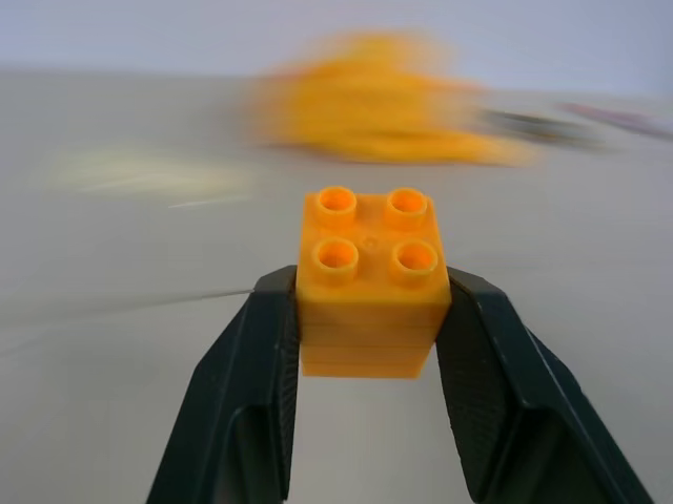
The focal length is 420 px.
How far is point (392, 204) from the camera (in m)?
0.095
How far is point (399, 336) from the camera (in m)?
0.091
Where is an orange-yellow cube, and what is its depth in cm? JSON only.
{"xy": [370, 281], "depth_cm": 8.4}
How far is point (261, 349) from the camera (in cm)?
6.5
